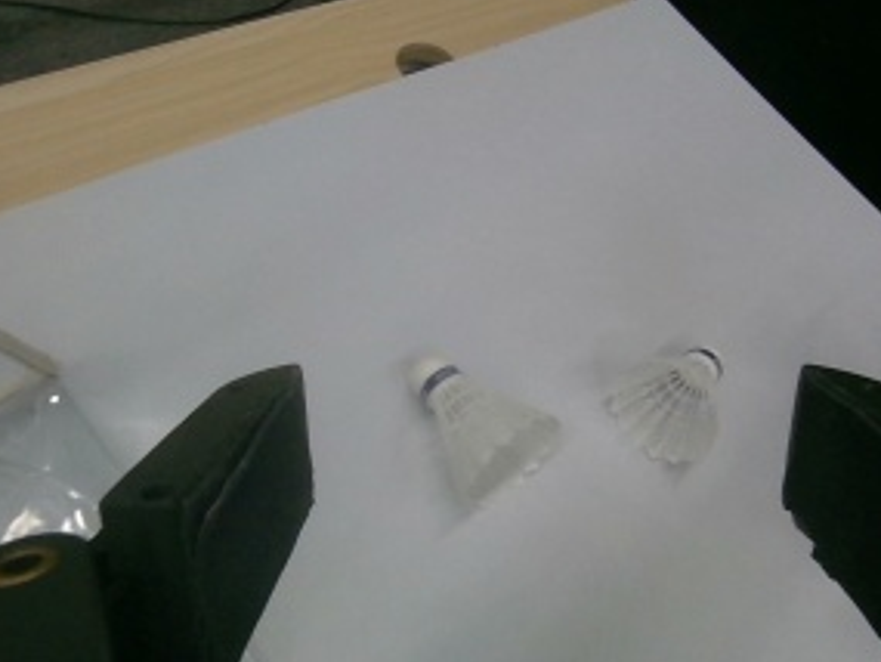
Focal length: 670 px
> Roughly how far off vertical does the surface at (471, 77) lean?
90 degrees
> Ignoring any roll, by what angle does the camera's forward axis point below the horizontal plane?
58 degrees
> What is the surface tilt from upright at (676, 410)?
88 degrees
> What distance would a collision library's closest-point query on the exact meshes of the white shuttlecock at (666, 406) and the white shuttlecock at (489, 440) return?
5.6cm
